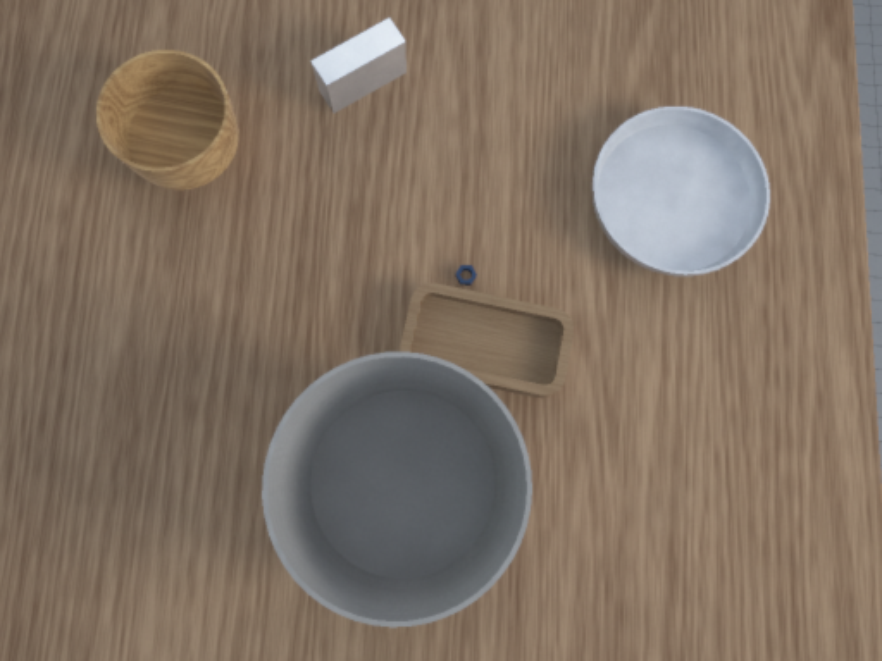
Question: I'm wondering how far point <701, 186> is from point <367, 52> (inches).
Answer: 10.0 in.

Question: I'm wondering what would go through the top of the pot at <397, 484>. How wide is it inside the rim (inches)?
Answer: 5.3 in.

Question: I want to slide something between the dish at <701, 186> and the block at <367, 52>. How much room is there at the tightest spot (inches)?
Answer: 6.1 in.

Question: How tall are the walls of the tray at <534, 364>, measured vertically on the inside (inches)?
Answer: 0.5 in.

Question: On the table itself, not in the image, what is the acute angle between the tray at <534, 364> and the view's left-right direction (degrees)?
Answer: 12 deg.

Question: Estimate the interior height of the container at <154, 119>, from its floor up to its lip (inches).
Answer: 1.6 in.

